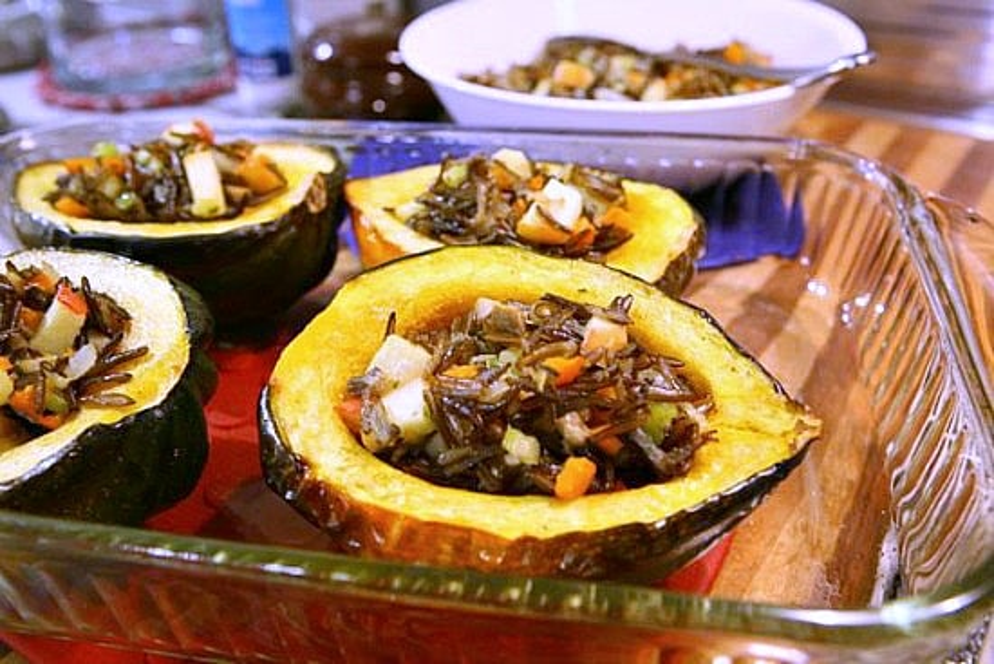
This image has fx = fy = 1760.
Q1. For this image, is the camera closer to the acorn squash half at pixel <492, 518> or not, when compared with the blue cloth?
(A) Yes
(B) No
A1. A

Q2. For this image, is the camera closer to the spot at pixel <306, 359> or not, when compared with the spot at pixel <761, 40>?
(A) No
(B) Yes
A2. B

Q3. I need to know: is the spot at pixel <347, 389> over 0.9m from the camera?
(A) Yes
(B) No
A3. B

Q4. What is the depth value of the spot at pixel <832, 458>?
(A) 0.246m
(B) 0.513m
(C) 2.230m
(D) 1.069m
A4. B

